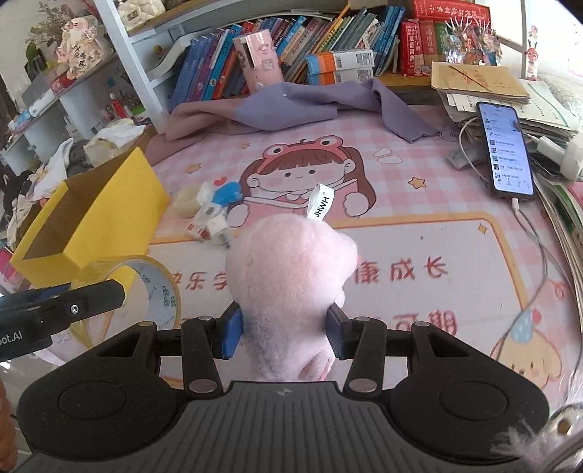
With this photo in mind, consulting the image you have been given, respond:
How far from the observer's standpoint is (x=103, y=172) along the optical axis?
15.65 inches

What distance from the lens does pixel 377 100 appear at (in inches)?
18.06

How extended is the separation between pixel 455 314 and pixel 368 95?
43.3cm

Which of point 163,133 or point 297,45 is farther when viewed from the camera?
point 163,133

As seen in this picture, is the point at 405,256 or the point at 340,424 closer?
the point at 340,424

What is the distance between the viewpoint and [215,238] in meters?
0.333

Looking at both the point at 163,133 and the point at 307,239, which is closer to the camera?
the point at 307,239

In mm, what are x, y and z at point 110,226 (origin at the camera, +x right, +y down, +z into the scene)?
(-229, -21, 310)

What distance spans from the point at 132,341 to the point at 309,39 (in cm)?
66.7

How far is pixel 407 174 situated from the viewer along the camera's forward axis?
1.152 feet

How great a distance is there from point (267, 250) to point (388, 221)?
0.736ft

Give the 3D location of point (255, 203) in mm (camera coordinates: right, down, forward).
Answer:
(-39, -55, 384)

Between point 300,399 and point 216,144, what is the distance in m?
0.571

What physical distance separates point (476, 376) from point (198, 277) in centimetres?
31.1

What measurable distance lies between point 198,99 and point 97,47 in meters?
0.350

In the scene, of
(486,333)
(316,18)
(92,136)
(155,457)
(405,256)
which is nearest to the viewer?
(155,457)

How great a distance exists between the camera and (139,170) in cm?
37.0

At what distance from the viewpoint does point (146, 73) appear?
0.540 metres

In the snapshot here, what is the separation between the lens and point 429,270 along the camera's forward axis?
0.252m

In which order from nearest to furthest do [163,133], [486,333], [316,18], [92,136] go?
[486,333] < [316,18] < [163,133] < [92,136]

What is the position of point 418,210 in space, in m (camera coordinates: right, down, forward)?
(0.169, -0.040, 0.305)

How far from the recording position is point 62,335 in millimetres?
310

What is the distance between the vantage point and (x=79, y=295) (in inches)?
4.69
